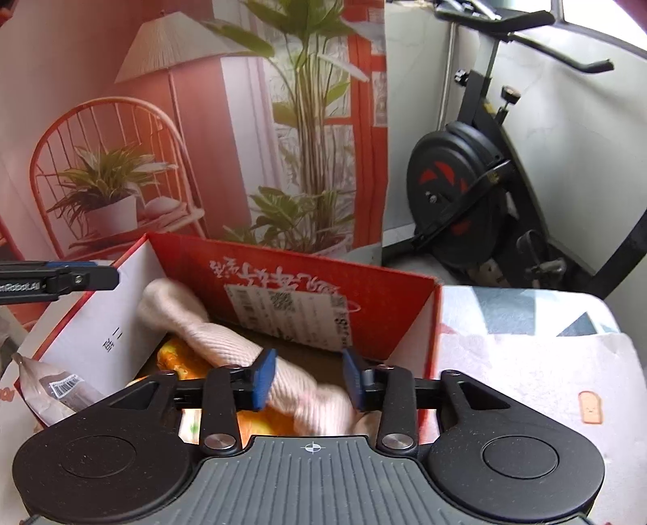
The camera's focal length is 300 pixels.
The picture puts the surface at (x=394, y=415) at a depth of 7 cm.
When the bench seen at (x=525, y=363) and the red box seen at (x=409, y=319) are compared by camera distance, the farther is the bench.
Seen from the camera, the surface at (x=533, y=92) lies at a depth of 66 cm.
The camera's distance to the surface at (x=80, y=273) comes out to 17 cm.
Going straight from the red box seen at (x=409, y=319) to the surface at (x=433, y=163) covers 91 cm.
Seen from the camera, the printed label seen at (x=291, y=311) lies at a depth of 29 cm.
